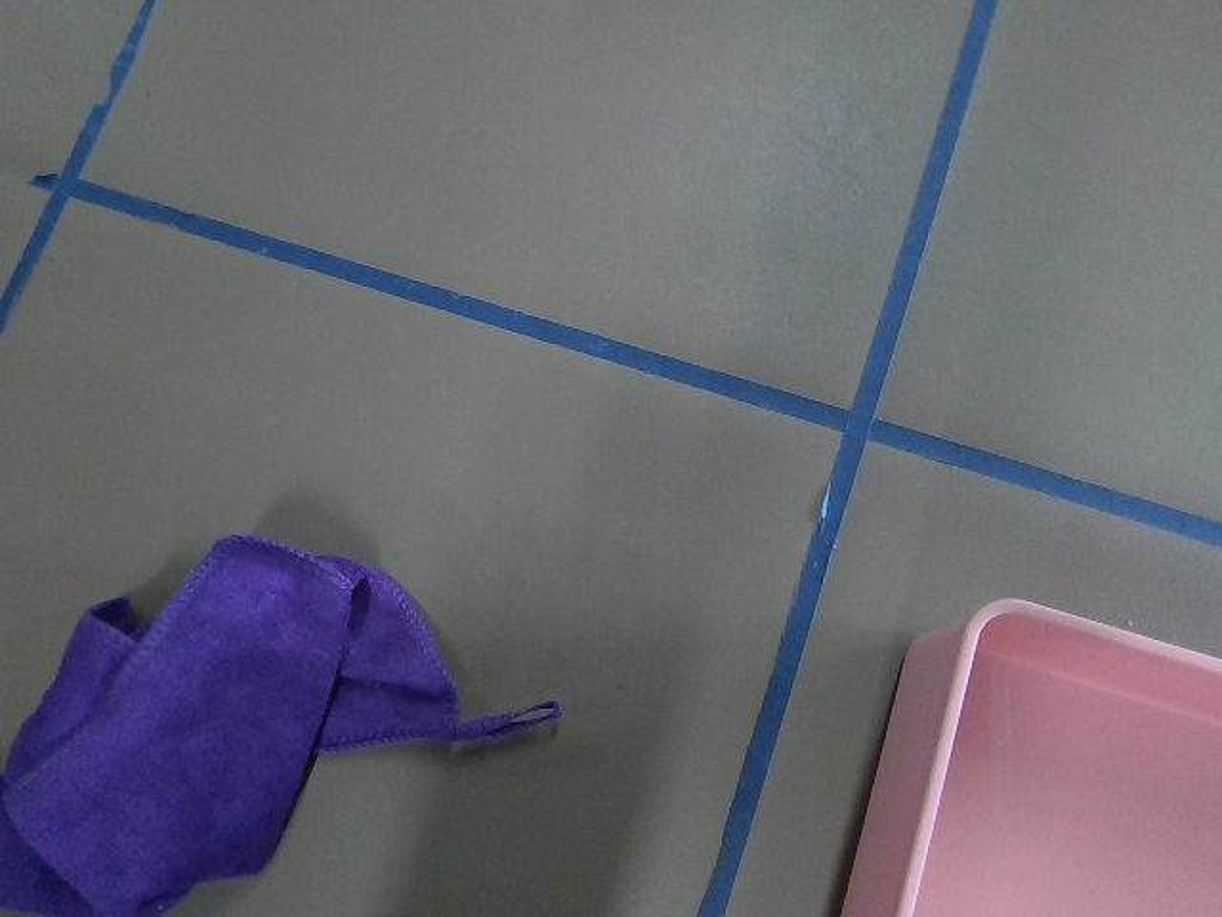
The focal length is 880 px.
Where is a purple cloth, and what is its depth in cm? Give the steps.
Pixel: (159, 765)
Opposite edges: (173, 597), (286, 818)
Span in the image = √((286 - 173)² + (818 - 597)²) = 248 px
Physical span ≈ 10.3 cm
Distance = focal length × physical span / span in the image = 880 × 10.3 / 248 = 36.5 cm
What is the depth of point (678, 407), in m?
0.397
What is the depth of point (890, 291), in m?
0.401
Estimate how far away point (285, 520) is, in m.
0.400
